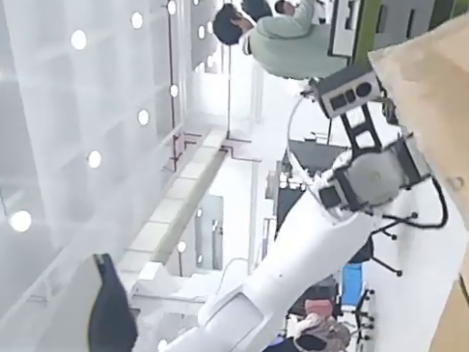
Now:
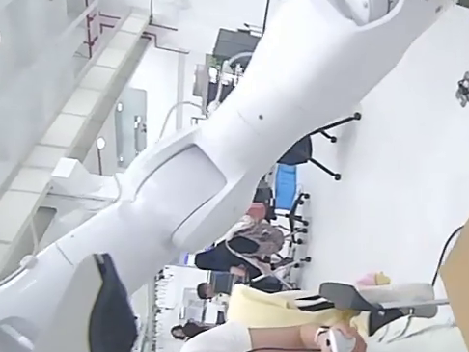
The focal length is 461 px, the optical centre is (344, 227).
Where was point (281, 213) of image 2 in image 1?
[348, 310]
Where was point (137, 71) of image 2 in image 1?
[215, 180]
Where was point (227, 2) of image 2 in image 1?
[295, 115]
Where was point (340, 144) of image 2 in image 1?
[399, 241]
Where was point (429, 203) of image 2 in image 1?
out of view
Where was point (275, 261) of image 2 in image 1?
out of view
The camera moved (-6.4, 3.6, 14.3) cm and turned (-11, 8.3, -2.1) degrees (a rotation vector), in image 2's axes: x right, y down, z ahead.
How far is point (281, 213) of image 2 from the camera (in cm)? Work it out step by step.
Same point in image 1: (348, 310)
Lens distortion: small
Corrected for the turn = (348, 310) rotated by (11, -8.3, 2.1) degrees = (280, 220)
Shift in y = 220 − 213 = 7 px, too small to triangulate
Depth by eye ≈ 412.7 cm
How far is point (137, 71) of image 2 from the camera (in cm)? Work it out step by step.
Same point in image 1: (215, 180)
Lens distortion: small
Corrected for the turn = (215, 180) rotated by (11, -8.3, 2.1) degrees = (136, 76)
Shift in y = 76 − 71 = 5 px, too small to triangulate
Depth by eye ≈ 584.7 cm
